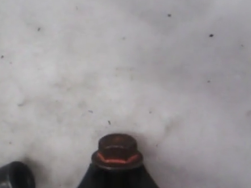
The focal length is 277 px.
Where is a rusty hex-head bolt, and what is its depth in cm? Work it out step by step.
Pixel: (117, 152)
Edge pixels: (95, 152), (139, 152)
Span in the image = 139 − 95 = 44 px
Actual span ≈ 1.7 cm
Depth = focal length × actual span ÷ span in the image = 277 × 1.7 ÷ 44 = 10.7 cm
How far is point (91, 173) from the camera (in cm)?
10.3
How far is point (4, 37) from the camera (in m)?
0.109
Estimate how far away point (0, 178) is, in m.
0.107
